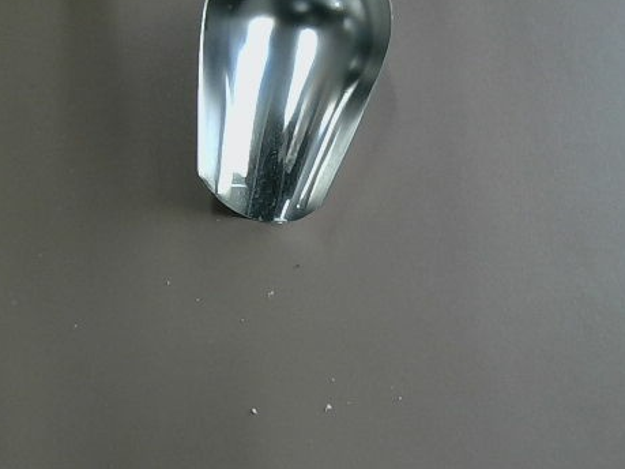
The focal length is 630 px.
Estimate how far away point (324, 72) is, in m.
0.331
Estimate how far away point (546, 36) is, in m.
0.362
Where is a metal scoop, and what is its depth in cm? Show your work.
Location: (296, 36)
Opposite edges: (198, 64), (373, 82)
Apparent size = sqrt((373 - 198)^2 + (82 - 64)^2) = 176 px
Actual size ≈ 9.0 cm
Distance from the camera = focal length * actual size / apparent size = 630 * 9.0 / 176 = 32.2 cm
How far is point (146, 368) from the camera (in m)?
0.337
